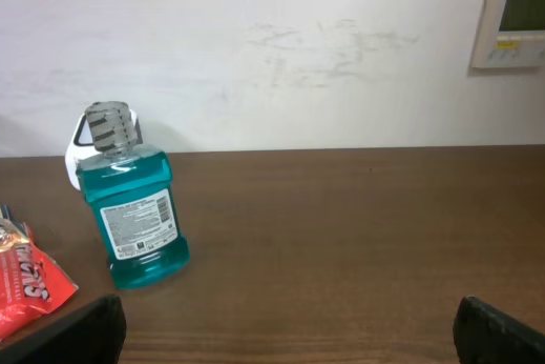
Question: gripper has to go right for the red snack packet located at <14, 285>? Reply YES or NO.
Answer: NO

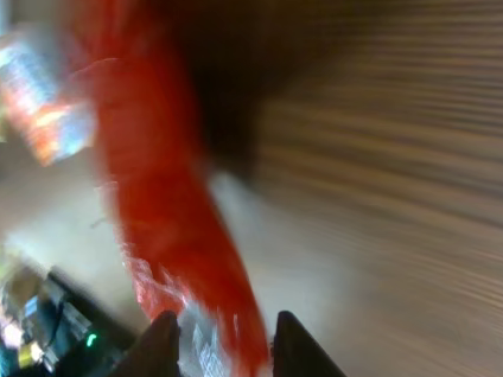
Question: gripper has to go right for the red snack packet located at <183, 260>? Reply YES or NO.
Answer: NO

